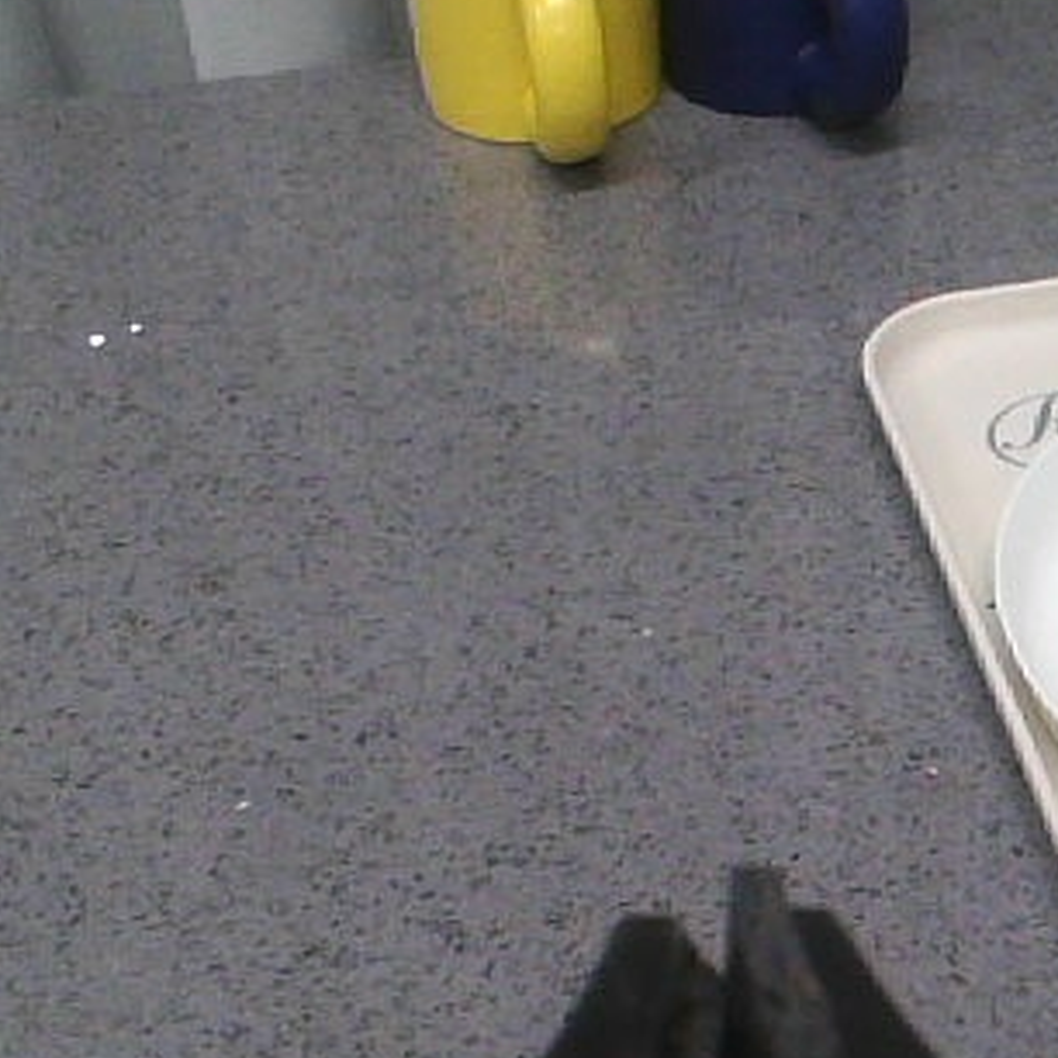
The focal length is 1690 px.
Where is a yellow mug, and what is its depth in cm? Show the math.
Location: (534, 19)
Endpoints: (416, 25), (655, 25)
Size in pixels = 655 − 416 = 239 px
Actual size ≈ 8.1 cm
Depth = focal length × actual size / size in pixels = 1690 × 8.1 / 239 = 57.3 cm
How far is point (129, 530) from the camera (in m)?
0.440
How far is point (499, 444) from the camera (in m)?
0.459
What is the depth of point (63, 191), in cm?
58.4
